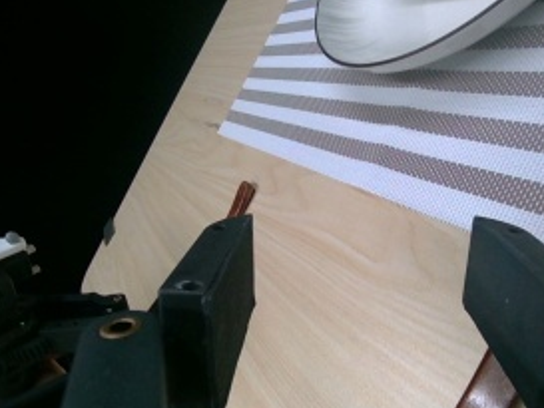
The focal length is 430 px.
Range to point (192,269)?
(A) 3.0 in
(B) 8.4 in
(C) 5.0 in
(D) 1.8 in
(A) 3.0 in
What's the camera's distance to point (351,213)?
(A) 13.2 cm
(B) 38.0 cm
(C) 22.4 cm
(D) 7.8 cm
(C) 22.4 cm
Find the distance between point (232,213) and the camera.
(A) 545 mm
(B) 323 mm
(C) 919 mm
(B) 323 mm
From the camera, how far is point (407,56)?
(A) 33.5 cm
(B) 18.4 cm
(B) 18.4 cm
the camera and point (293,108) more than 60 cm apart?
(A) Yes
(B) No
(B) No
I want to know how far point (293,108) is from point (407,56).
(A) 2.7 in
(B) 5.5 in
(B) 5.5 in
